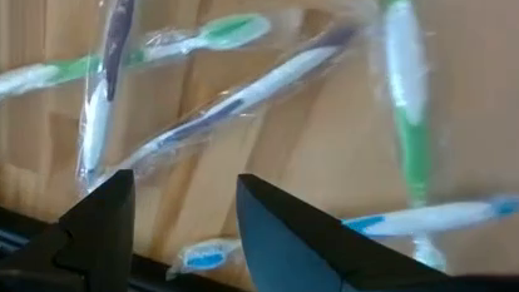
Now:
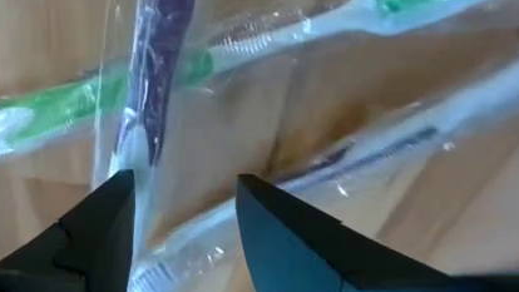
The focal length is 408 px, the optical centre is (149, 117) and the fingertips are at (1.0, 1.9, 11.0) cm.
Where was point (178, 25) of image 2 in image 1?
[125, 31]
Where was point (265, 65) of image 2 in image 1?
[170, 59]
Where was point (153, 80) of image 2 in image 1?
[111, 56]
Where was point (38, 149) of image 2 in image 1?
[58, 90]
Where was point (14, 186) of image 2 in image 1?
[43, 115]
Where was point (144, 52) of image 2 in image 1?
[109, 42]
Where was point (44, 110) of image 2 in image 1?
[64, 67]
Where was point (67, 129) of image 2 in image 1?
[73, 80]
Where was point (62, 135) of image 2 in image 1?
[70, 83]
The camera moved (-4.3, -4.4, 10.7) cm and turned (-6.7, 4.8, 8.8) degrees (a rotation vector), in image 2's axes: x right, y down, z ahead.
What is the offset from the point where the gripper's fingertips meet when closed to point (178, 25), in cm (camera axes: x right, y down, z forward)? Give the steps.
Match in image 1: (125, 31)
Lens distortion: small
With the camera's turn undone = (125, 31) rotated by (6.7, -4.8, -8.8) degrees = (72, -14)
Disparity in x = 72 - 178 = -106 px
Pixels from centre = 72 - 149 = -77 px
Depth = (focal length * move right - pixels from centre * move ahead) / disparity = (408 * (-4.3) - (-77) * 10.7) / (-106) = (-1754.4 - (-823.9)) / (-106) = -930.5 / (-106) = 8.8 cm
Right of the camera = (x - centre x) * depth / focal length = (178 - 149) * 8.8 / 408 = 0.6 cm
Down from the camera = (y - centre y) * depth / focal length = (25 - 117) * 8.8 / 408 = -2.0 cm
From the fingertips = (right, down, depth) - fingertips = (0.6, -2.0, 8.8) - (1.0, 1.9, 11.0) = (-0.4, -3.9, -2.2) cm
Between the fingers? no
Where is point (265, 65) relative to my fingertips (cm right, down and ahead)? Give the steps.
Match in image 1: (170, 59)
Lens distortion: small
With the camera's turn undone = (170, 59) rotated by (6.7, -4.8, -8.8) degrees = (123, 9)
Disparity in x = 123 - 265 = -142 px
Pixels from centre = 123 - 149 = -26 px
Depth = (focal length * move right - pixels from centre * move ahead) / disparity = (408 * (-4.3) - (-26) * 10.7) / (-142) = (-1754.4 - (-278.2)) / (-142) = -1476.2 / (-142) = 10.4 cm
Right of the camera = (x - centre x) * depth / focal length = (265 - 149) * 10.4 / 408 = 3.0 cm
Down from the camera = (y - centre y) * depth / focal length = (65 - 117) * 10.4 / 408 = -1.3 cm
From the fingertips = (right, down, depth) - fingertips = (3.0, -1.3, 10.4) - (1.0, 1.9, 11.0) = (2.0, -3.2, -0.6) cm
Between the fingers? no
